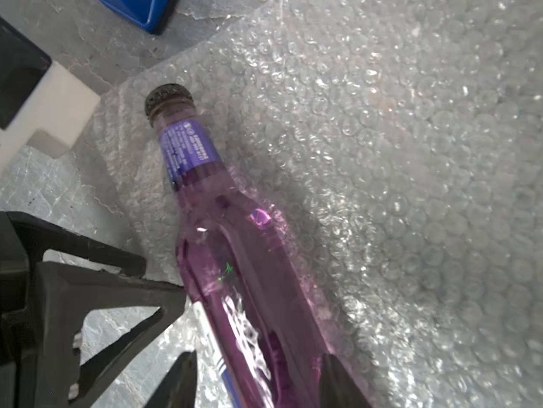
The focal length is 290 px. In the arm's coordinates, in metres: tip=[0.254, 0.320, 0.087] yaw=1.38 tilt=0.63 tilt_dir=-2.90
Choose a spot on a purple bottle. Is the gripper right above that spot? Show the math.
Purple bottle: pixel (240, 280)
Spot straight below the gripper: (286, 334)
Gap right in the image ≈ -0.020 m
Gap up in the image ≈ 0.021 m
Image right, in the arm's axes = (cos(yaw), sin(yaw)) = (cos(1.38), sin(1.38)) = (0.190, 0.982)
Image up, in the arm's axes = (-sin(yaw), cos(yaw)) = (-0.982, 0.190)
Move = gap right × image right + gap up × image up = -0.020 × (0.190, 0.982) + 0.021 × (-0.982, 0.190) = (-0.024, -0.016) m
Target = tip + move = (0.254, 0.320) + (-0.024, -0.016) = (0.230, 0.304) m
Distance to move = √((-0.024)² + (-0.016)²) = 0.029 m
Lined up (within 0.02 m)? 0.029 ≥ 0.02, so no
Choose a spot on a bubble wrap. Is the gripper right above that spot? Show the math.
Bubble wrap: pixel (446, 105)
Spot straight below the gripper: (286, 334)
Gap right in the image ≈ 0.077 m
Gap up in the image ≈ 0.102 m
Image right, in the arm's axes = (cos(yaw), sin(yaw)) = (cos(1.38), sin(1.38)) = (0.190, 0.982)
Image up, in the arm's axes = (-sin(yaw), cos(yaw)) = (-0.982, 0.190)
Move = gap right × image right + gap up × image up = 0.077 × (0.190, 0.982) + 0.102 × (-0.982, 0.190) = (-0.086, 0.095) m
Target = tip + move = (0.254, 0.320) + (-0.086, 0.095) = (0.168, 0.415) m
Distance to move = √((-0.086)² + 0.095²) = 0.128 m
Lined up (within 0.02 m)? 0.128 ≥ 0.02, so no
